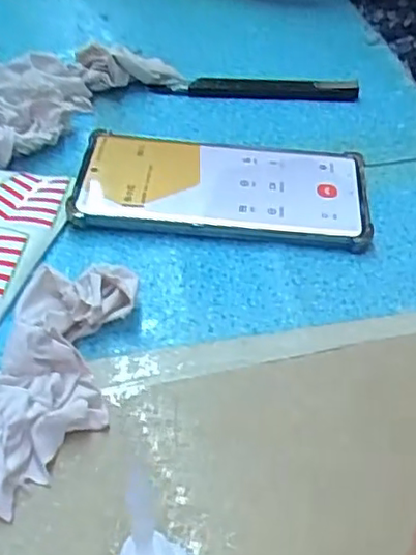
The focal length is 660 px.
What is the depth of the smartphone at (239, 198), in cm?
38.7
